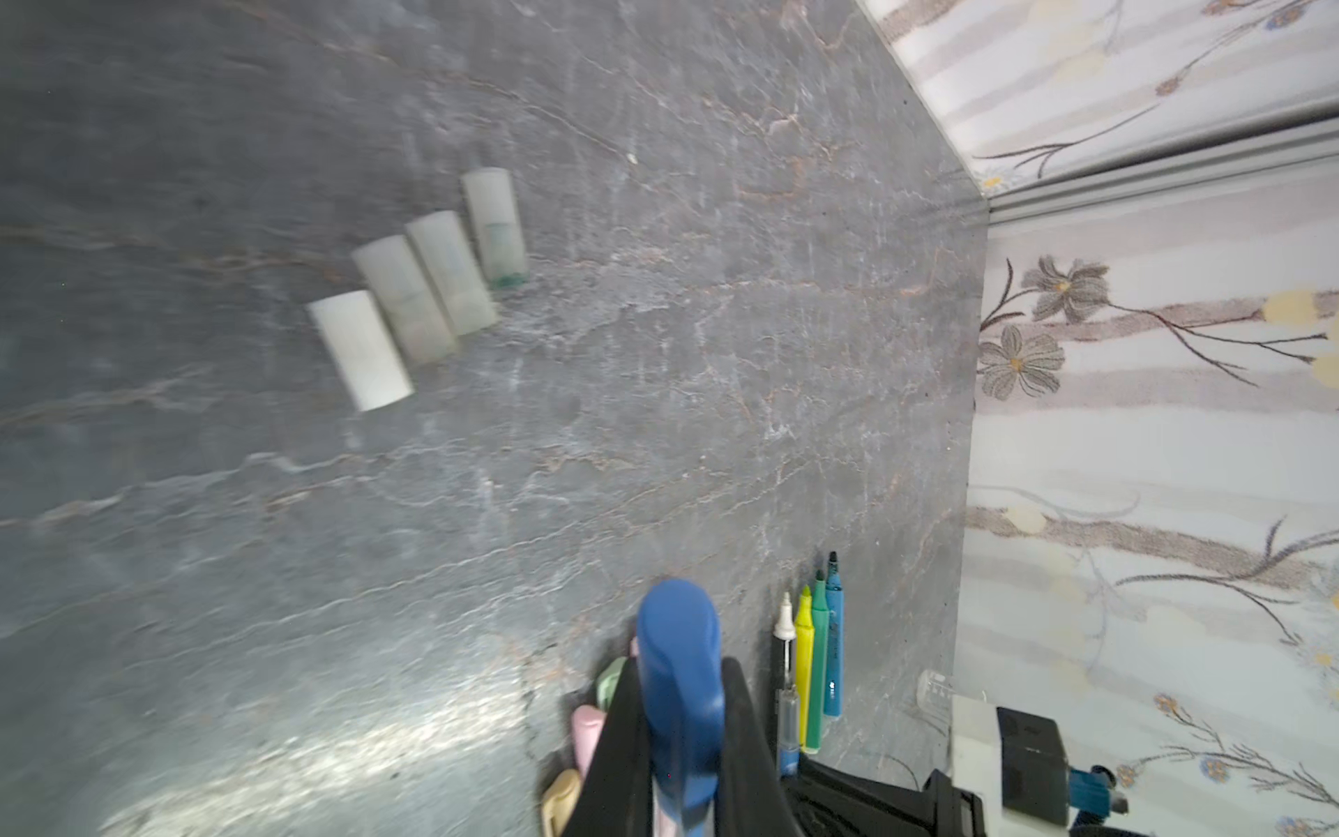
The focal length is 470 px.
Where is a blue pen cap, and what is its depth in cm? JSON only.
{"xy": [685, 719], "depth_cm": 6.9}
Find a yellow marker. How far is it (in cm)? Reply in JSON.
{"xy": [806, 597], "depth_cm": 32.5}
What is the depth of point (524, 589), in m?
0.188
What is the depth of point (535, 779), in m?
0.196
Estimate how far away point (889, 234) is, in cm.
41.0
